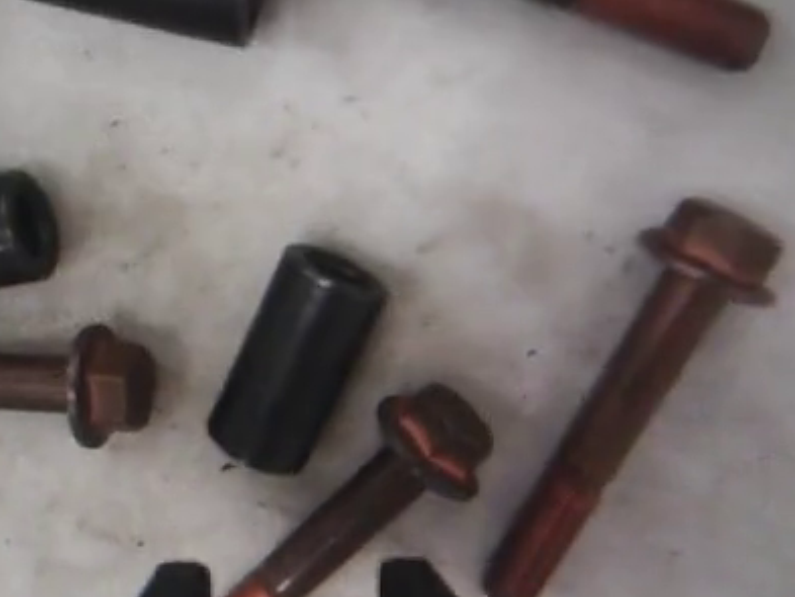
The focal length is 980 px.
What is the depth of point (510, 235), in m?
0.157
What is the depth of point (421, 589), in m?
0.105
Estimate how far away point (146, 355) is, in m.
0.164
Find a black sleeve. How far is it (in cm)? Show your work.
Location: (300, 355)
Edge pixels: (248, 465), (345, 256)
Span in pixels = sqrt((345 - 248)^2 + (465 - 256)^2) = 230 px
Physical span: about 3.7 cm
Distance = focal length * physical span / span in pixels = 980 * 3.7 / 230 = 15.8 cm
